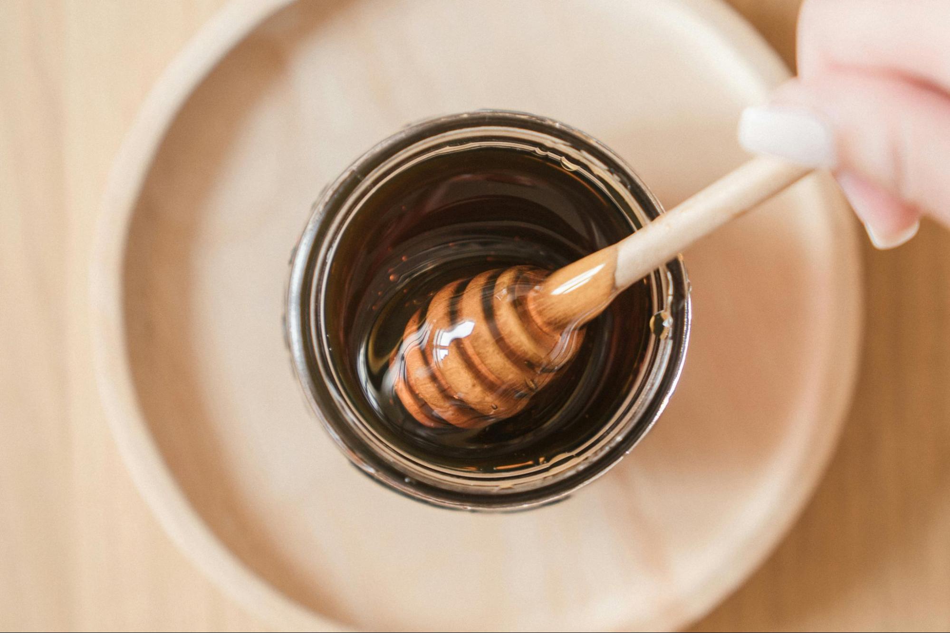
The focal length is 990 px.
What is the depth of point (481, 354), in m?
0.17
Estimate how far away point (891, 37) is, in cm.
16.1
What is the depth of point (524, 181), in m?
0.19
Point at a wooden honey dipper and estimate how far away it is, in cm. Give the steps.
Pixel: (547, 310)
Edge pixels: (399, 399), (798, 165)
Span in the image = √((798 - 399)² + (399 - 165)²) = 463 px
Actual span ≈ 7.9 cm
Distance = focal length · actual span / span in the image = 990 · 7.9 / 463 = 16.9 cm
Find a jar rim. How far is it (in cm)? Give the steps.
Pixel: (322, 352)
Edge pixels: (325, 190), (627, 452)
Span in the image = √((627 - 325)² + (452 - 190)²) = 400 px
Actual span ≈ 7.1 cm
Distance = focal length · actual span / span in the image = 990 · 7.1 / 400 = 17.6 cm
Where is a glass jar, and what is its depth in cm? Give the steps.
Pixel: (614, 341)
Edge pixels: (323, 193), (639, 438)
Span in the image = √((639 - 323)² + (438 - 193)²) = 400 px
Actual span ≈ 7.3 cm
Distance = focal length · actual span / span in the image = 990 · 7.3 / 400 = 18.1 cm
